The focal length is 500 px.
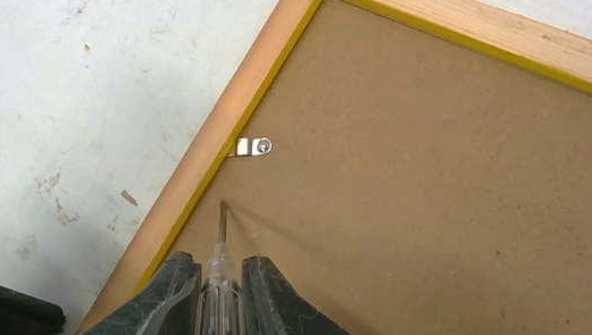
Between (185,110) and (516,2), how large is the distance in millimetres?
156

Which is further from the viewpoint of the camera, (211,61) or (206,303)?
(211,61)

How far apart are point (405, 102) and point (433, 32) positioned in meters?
0.03

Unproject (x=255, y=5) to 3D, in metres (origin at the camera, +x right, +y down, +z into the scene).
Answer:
(-0.022, -0.083, 0.258)

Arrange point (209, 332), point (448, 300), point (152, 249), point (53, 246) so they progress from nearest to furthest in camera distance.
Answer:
1. point (209, 332)
2. point (448, 300)
3. point (152, 249)
4. point (53, 246)

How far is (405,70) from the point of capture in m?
0.22

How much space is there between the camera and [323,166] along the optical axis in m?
0.22

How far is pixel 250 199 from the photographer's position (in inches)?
8.73

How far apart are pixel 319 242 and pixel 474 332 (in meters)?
0.07

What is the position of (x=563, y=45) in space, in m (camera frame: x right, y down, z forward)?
(0.098, -0.045, 0.201)

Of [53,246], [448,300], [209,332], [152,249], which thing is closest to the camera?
[209,332]

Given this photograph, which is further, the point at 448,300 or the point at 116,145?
the point at 116,145

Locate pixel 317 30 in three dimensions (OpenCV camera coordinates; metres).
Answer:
(0.009, -0.063, 0.236)

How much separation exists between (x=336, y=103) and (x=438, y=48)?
0.05 meters

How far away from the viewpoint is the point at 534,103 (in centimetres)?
20.6

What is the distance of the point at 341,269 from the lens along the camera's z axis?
20.5cm

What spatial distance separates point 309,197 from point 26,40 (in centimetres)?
21.0

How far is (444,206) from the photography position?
203mm

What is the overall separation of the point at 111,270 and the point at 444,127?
0.17 metres

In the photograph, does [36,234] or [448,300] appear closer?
[448,300]

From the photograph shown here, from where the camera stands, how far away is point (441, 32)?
0.22m

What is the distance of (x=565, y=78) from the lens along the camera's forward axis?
0.20 m

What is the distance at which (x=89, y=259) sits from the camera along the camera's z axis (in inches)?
9.53
